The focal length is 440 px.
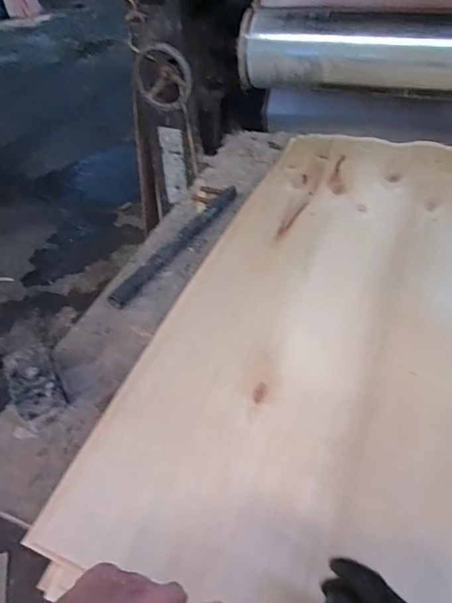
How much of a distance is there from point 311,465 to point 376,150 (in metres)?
0.878

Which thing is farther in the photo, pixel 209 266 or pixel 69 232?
pixel 69 232

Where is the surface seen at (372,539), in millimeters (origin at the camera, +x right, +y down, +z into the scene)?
(170, 277, 517)

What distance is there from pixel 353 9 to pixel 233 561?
125.9 centimetres

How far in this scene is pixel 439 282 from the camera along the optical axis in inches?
31.38

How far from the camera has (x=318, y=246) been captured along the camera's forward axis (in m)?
0.894

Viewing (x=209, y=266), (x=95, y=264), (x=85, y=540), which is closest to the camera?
(x=85, y=540)

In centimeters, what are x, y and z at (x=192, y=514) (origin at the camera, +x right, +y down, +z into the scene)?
(-4.1, 26.4, 55.0)

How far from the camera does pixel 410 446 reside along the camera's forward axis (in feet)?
1.927

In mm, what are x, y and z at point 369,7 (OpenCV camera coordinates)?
(366, -749, 1132)

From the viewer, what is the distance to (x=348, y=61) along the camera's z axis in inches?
45.66

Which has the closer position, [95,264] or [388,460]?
[388,460]

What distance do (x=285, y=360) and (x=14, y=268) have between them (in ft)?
6.432

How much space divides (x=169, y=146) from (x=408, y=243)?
0.778 m

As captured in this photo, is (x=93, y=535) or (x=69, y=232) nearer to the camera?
(x=93, y=535)

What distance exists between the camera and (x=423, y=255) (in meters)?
0.849

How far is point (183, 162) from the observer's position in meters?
1.349

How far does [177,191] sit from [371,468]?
1.071 metres

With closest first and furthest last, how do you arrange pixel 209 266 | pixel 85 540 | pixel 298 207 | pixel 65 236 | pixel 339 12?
pixel 85 540, pixel 209 266, pixel 298 207, pixel 339 12, pixel 65 236

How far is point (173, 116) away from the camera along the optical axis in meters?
1.255

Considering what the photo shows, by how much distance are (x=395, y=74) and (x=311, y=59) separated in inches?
8.74

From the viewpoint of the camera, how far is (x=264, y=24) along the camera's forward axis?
3.877 feet

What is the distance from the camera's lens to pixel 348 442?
602 mm
